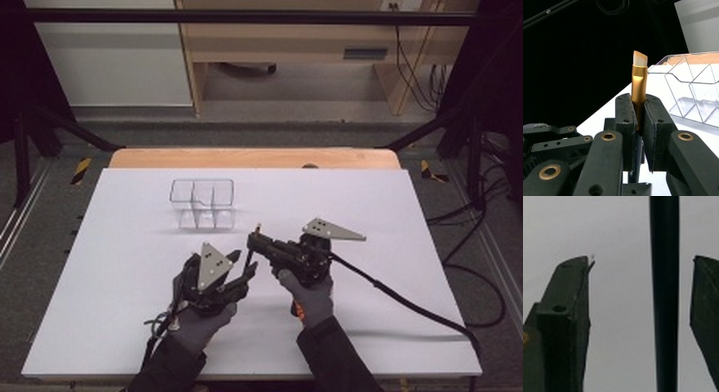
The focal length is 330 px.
Input: From the camera's point of view, is pixel [574, 293] more than 20 centimetres away?
Output: No
Input: Can you measure pixel [626, 209] to the thin black handle @ [664, 311] in cm? Just the number.
Output: 28
Input: Relative to the thin black handle @ [664, 311], how far back does pixel [626, 209] sit in cm? Just the number.
Output: 26
Input: Between pixel [581, 224] and pixel [562, 291], which is further from where the shot was taken?
Output: pixel [581, 224]
Input: In this picture, how far from the camera is pixel [543, 345] in cm? Just the number.
Output: 8
Input: Which one is less deep in the scene, pixel [555, 382] or pixel [638, 359]?
Output: pixel [555, 382]
